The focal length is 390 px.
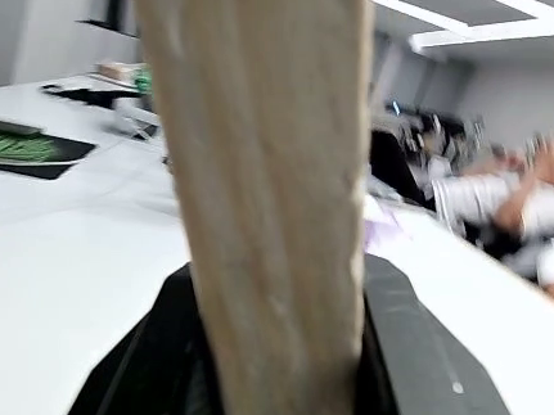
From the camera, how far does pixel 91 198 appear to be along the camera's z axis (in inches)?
20.95

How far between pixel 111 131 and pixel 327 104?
36.13 inches

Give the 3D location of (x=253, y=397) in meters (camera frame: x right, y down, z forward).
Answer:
(-0.004, 0.031, 0.061)

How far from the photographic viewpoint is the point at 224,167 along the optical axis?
5.5 cm

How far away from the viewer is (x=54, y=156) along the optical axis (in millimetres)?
651

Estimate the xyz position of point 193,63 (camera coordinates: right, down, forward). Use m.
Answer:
(-0.011, -0.018, 0.051)

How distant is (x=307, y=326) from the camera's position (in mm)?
57

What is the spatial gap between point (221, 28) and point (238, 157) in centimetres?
1.6

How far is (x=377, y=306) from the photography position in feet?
0.202

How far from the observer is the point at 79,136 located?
2.552ft

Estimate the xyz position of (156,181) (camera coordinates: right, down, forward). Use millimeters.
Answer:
(-202, -42, 659)

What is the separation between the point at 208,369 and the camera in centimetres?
5.9

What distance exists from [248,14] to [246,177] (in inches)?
0.79

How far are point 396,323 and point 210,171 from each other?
0.036 m

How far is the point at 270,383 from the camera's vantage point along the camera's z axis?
2.37 inches

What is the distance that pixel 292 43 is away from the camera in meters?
0.050

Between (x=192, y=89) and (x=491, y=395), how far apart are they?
0.057 metres

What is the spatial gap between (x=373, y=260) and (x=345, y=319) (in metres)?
0.020
